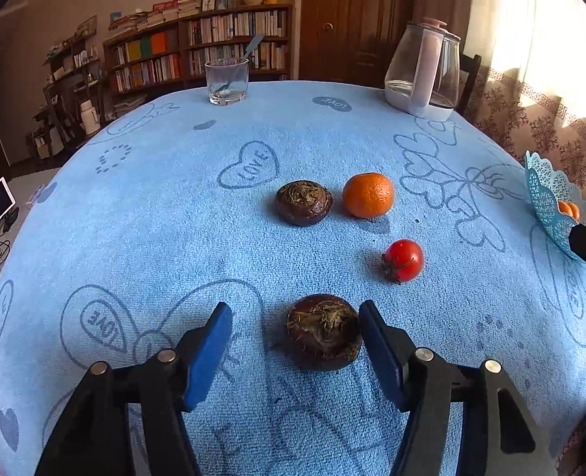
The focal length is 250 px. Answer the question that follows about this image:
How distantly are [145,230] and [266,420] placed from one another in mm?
159

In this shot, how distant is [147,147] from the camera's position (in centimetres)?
26.0

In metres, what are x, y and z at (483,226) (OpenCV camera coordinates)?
(0.186, -0.012, 0.191)

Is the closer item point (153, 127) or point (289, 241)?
point (289, 241)

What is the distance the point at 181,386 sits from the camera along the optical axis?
0.062 metres

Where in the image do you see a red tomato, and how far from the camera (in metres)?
(404, 260), 0.142 metres

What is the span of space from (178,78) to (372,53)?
60.28 inches

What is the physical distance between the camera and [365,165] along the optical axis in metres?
0.245

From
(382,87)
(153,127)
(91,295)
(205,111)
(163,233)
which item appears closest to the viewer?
(91,295)

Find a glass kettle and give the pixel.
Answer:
(422, 73)

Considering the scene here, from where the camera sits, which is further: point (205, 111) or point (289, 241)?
point (205, 111)

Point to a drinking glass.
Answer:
[227,81]

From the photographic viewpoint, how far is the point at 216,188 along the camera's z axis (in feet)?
0.690

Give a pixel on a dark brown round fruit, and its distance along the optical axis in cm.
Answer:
(324, 331), 10.8 cm

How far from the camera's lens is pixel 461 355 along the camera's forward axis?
11.4 cm

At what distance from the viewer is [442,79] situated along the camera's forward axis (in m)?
0.332

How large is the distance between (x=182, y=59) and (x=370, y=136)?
1949mm

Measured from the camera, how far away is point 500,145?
0.790 m

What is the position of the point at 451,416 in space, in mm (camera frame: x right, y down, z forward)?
(85, 96, 88)

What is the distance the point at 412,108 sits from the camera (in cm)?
36.8

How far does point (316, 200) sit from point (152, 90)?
2.358 m
